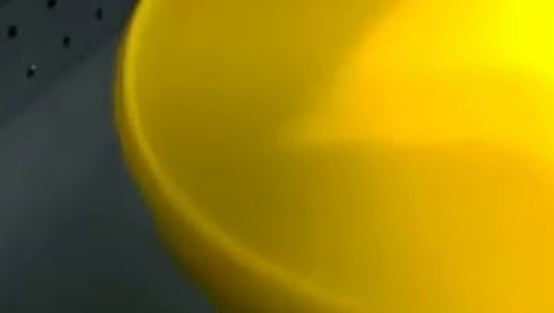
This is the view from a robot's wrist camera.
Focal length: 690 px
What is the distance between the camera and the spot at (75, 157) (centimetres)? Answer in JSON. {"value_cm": 35.0}
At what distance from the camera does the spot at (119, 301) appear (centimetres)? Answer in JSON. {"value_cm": 29.7}
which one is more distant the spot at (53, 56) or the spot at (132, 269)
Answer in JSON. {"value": "spot at (53, 56)"}
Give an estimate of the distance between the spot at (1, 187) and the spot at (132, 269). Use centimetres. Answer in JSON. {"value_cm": 8.0}
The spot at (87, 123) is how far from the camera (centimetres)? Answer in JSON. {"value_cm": 36.4}
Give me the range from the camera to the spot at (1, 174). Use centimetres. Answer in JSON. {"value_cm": 34.6}
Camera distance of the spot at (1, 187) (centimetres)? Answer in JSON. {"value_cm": 34.2}
